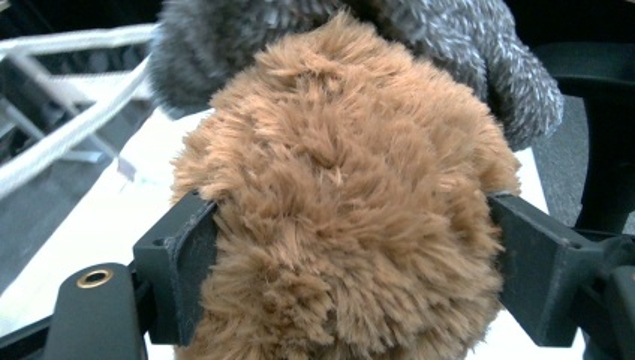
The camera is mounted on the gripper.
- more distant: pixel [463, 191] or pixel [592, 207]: pixel [592, 207]
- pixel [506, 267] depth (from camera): 8.0 centimetres
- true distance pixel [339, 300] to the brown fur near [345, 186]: 2.6 centimetres
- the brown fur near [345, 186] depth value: 7.5 centimetres
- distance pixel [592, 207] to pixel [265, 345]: 58.4 centimetres
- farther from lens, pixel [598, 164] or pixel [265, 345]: pixel [598, 164]
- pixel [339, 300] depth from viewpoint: 7.3 centimetres
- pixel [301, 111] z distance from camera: 7.9 centimetres
